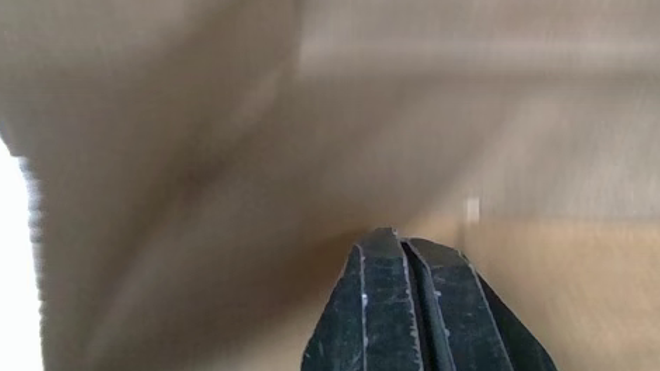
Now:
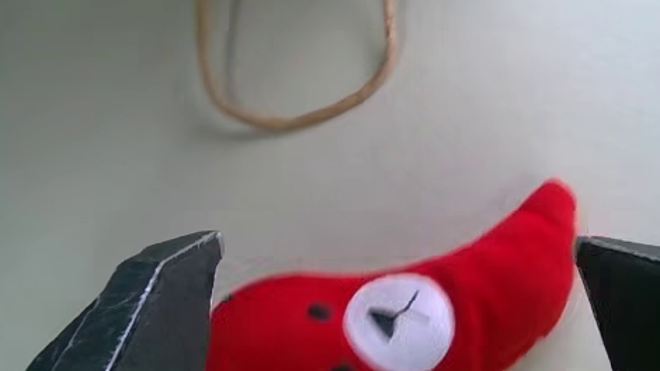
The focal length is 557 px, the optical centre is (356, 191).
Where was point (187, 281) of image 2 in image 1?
on the gripper
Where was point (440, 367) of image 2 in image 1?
out of view
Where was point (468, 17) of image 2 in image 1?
out of view
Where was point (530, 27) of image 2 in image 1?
out of view
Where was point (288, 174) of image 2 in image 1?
out of view
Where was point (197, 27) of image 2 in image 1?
out of view
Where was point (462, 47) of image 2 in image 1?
out of view
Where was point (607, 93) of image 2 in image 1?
out of view
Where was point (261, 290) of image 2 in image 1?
out of view
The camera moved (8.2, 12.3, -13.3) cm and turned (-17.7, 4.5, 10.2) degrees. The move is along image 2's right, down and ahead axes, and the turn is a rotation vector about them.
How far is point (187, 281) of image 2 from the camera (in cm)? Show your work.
Match in image 1: it moves with the camera, so can't triangulate
Estimated depth ≈ 8.5 cm
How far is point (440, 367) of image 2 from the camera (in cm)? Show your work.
Match in image 1: out of view, so can't triangulate
Estimated depth ≈ 12.4 cm
